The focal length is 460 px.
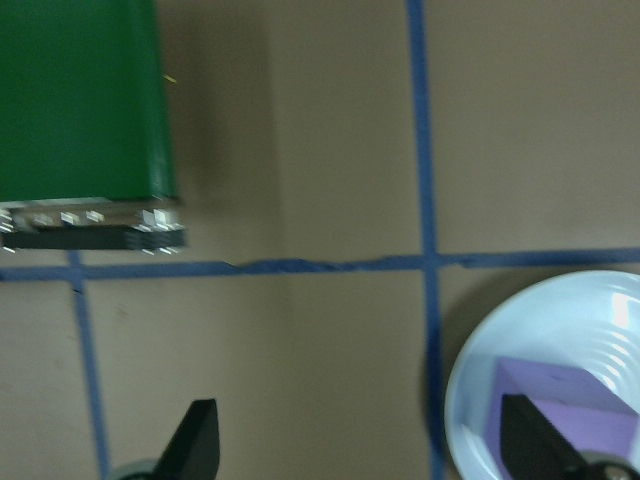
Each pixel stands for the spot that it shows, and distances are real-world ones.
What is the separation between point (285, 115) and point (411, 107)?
8.0 centimetres

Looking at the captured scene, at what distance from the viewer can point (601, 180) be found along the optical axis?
0.959ft

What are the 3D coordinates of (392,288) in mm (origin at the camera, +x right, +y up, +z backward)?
(46, -33, -309)

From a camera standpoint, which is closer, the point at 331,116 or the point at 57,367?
the point at 331,116

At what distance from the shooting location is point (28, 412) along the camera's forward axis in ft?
1.103

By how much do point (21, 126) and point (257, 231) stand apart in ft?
0.471

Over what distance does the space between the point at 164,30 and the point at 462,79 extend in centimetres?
19.0

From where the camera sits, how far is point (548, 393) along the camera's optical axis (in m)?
0.272

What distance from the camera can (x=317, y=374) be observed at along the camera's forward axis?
32.0 centimetres

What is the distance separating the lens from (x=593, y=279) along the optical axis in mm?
294

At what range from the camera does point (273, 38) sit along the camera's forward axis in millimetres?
288

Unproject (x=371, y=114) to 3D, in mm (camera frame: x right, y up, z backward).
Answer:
(30, 79, -292)

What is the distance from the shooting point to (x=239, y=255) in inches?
12.22

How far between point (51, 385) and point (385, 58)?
0.323 meters

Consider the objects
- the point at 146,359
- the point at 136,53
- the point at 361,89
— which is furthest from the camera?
the point at 146,359

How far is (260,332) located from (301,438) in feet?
0.271

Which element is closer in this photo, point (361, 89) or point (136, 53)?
point (136, 53)

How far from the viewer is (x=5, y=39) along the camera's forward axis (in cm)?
23.8

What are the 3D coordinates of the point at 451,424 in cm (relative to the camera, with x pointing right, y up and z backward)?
(8.6, -12.5, -31.2)

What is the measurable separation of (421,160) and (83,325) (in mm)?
258

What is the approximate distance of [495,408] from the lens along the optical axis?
0.305 metres

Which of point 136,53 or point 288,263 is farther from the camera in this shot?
point 288,263

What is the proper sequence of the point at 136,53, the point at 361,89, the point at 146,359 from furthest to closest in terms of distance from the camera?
1. the point at 146,359
2. the point at 361,89
3. the point at 136,53
